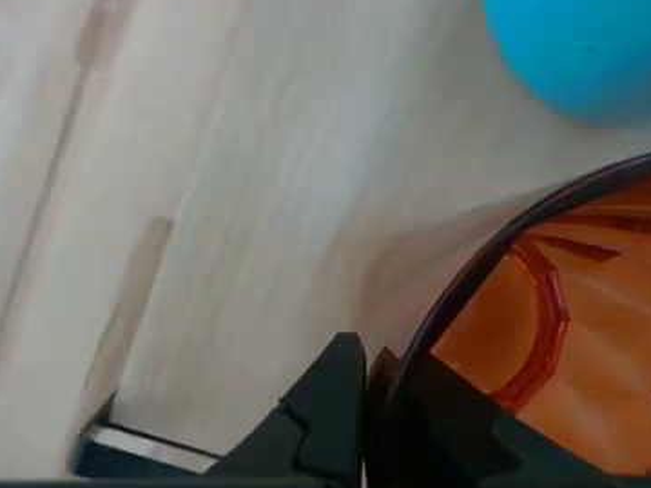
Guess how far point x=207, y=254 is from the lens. 21.8 centimeters
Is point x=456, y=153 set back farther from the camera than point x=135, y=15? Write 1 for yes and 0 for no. 0
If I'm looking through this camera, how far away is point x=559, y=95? 22.2 centimeters
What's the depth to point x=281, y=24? 22.8 centimeters
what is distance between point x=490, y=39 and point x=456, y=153 4.9 centimeters
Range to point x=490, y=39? 24.1 centimeters
